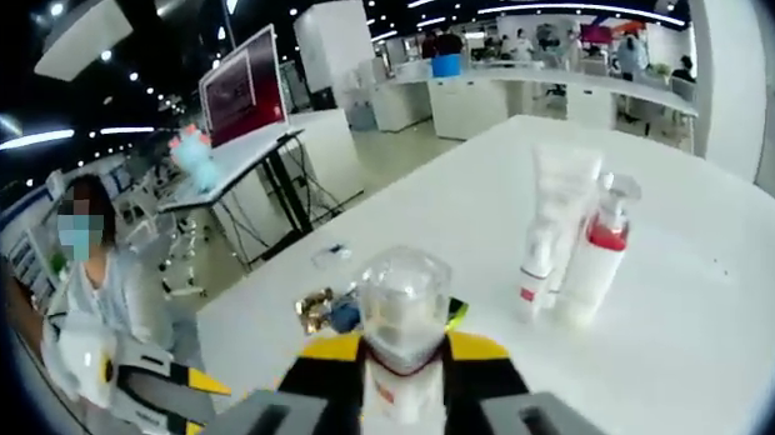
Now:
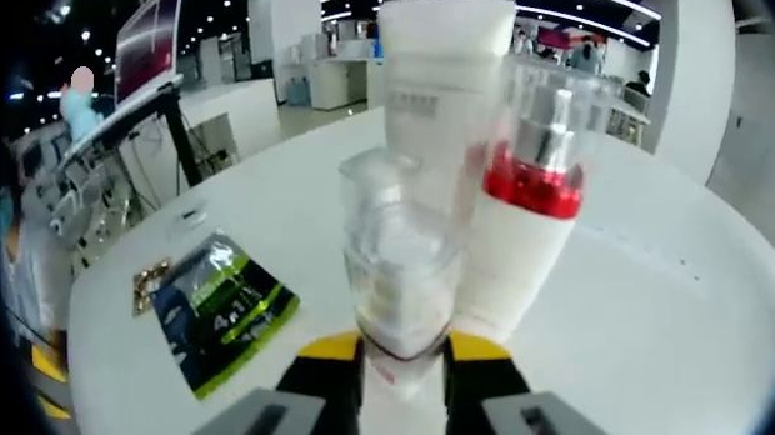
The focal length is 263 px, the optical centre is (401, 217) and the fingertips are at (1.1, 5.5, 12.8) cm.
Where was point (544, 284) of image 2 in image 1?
[608, 290]
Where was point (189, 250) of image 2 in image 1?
[352, 278]
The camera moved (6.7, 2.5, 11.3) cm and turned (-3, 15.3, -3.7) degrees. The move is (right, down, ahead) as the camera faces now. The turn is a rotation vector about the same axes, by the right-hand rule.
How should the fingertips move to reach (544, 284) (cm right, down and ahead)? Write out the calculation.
Same point in image 1: (608, 290)
Lens distortion: too large to triangulate
Estimated depth: about 19.6 cm
Right of the camera: about 12.2 cm
Down from the camera: about 5.7 cm
From the fingertips = (right, down, depth) - fingertips = (12.2, 5.7, 19.6) - (1.1, 5.5, 12.8) = (11.1, 0.2, 6.8) cm
Between the fingers? no
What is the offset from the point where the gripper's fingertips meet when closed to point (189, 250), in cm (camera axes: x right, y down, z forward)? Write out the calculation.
Same point in image 1: (352, 278)
Lens distortion: too large to triangulate
Estimated depth: about 22.1 cm
Right of the camera: about -23.8 cm
Down from the camera: about 3.7 cm
From the fingertips = (right, down, depth) - fingertips = (-23.8, 3.7, 22.1) - (1.1, 5.5, 12.8) = (-24.9, -1.8, 9.3) cm
Between the fingers? no
